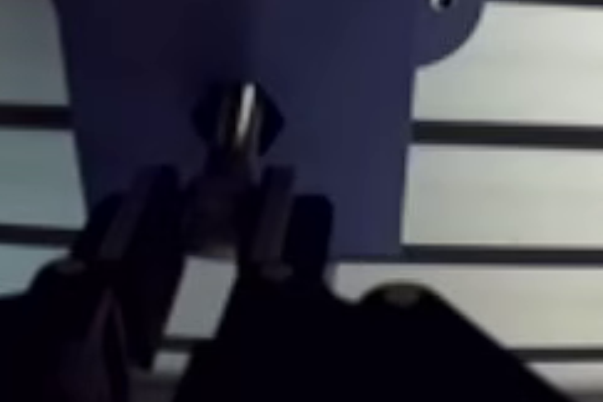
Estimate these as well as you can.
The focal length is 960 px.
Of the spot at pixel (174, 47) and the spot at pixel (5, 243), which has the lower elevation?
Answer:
spot at pixel (5, 243)
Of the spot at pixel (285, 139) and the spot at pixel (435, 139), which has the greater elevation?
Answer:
spot at pixel (285, 139)
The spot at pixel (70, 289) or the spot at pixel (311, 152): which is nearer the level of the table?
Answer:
spot at pixel (311, 152)
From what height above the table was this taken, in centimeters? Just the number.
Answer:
23.7
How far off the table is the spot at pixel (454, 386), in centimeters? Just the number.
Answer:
16.3
